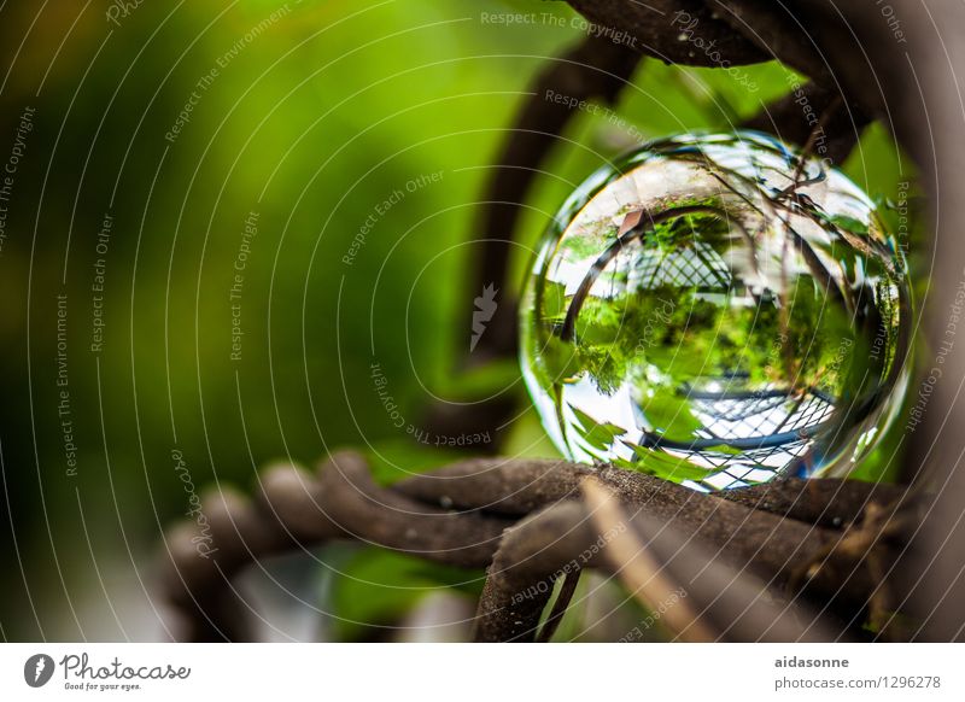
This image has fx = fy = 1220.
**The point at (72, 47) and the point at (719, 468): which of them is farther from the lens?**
the point at (72, 47)

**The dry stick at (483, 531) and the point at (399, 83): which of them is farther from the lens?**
the point at (399, 83)

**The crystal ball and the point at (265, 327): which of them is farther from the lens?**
the point at (265, 327)

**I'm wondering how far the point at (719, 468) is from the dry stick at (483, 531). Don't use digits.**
five centimetres

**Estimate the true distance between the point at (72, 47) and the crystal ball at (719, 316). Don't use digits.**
eighteen centimetres

